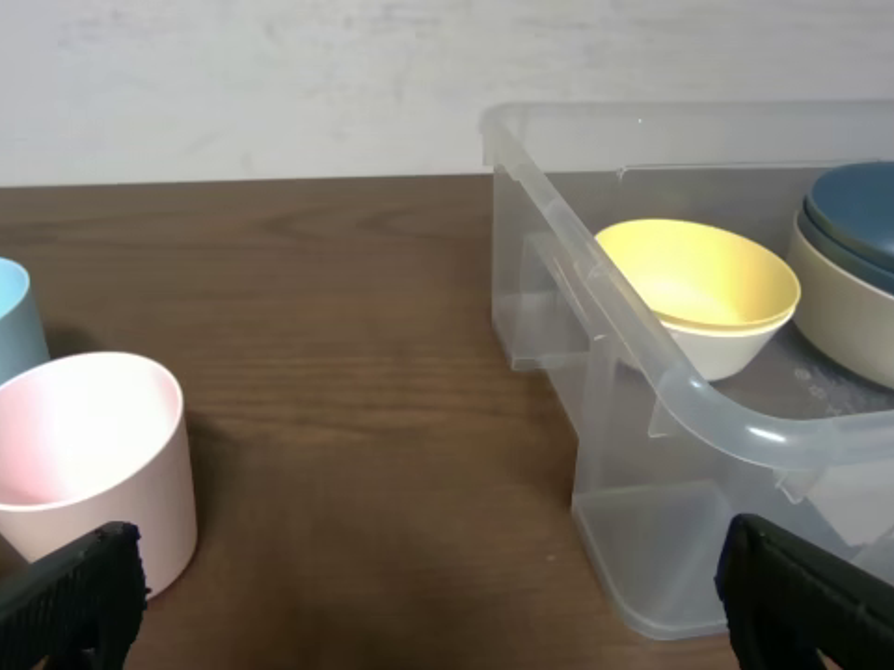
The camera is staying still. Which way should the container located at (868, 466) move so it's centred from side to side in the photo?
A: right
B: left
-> B
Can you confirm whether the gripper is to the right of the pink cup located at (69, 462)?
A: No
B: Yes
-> B
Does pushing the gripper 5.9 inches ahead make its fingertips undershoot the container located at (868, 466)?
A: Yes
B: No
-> B
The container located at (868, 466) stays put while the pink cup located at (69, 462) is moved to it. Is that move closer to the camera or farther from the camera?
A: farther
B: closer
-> B
